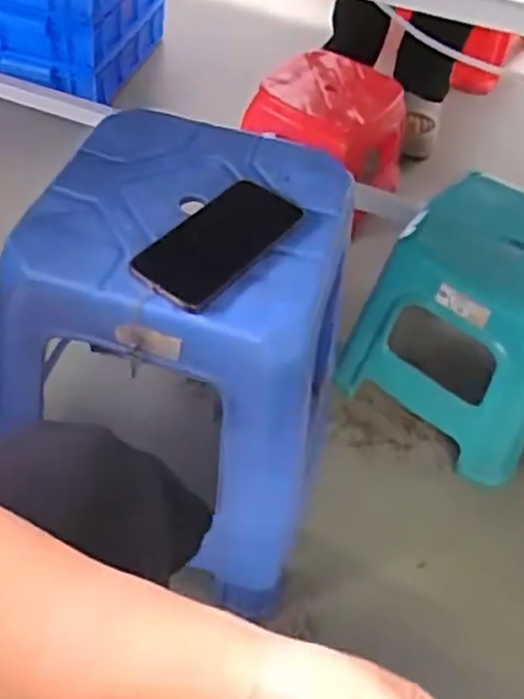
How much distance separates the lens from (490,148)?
6.072ft

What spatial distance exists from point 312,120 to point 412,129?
0.993 ft

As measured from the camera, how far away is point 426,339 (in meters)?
1.096

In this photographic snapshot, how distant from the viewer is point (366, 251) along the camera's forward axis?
1.303 metres

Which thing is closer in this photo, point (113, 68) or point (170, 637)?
point (170, 637)

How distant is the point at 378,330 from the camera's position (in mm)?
969

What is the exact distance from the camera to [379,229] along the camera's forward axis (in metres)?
1.271

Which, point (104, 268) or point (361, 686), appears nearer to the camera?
point (361, 686)

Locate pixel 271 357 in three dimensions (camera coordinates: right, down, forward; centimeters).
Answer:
(0.7, 0.5, 57.4)

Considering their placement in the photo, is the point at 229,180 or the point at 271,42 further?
the point at 271,42

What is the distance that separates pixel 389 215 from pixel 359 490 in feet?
1.429

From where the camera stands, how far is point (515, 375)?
2.878ft

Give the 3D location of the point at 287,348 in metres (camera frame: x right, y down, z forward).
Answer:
(0.019, -0.002, 0.567)

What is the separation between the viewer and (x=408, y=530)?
0.916 m

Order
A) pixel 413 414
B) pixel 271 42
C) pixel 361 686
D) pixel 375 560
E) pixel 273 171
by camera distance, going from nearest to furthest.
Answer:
pixel 361 686, pixel 273 171, pixel 375 560, pixel 413 414, pixel 271 42

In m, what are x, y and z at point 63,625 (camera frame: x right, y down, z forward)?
(-0.087, 0.119, 0.332)

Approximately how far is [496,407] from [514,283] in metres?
0.165

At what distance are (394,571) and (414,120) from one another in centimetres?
85.6

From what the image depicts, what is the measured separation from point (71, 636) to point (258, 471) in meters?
0.341

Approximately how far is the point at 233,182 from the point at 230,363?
0.200 meters

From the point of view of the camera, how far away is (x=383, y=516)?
92.9 cm

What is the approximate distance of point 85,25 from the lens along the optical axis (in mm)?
1287

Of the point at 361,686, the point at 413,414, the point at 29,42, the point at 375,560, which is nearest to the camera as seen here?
the point at 361,686
